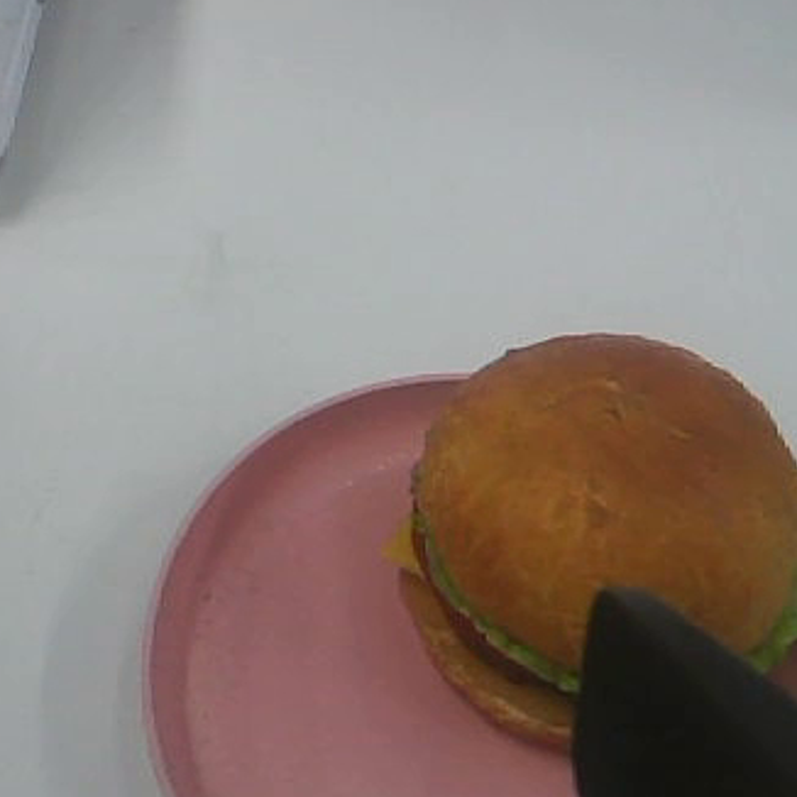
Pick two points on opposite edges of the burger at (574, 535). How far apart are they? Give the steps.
Real span ≈ 11.3 cm
Edge pixels: (407, 602), (789, 450)
Span in the image = √((789 - 407)² + (602 - 450)²) = 411 px
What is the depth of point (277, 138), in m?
0.554
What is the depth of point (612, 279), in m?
0.479
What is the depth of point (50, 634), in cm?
39.0
